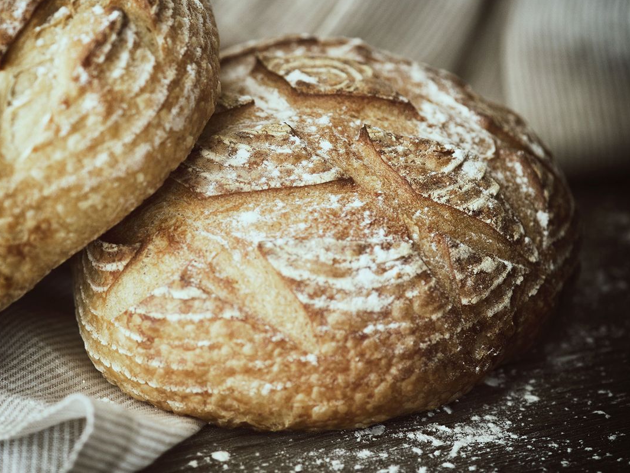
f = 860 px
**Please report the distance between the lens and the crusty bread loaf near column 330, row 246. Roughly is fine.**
The camera is 36 centimetres from the crusty bread loaf near column 330, row 246.

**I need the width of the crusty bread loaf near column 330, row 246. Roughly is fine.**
That'd be about 22 centimetres.

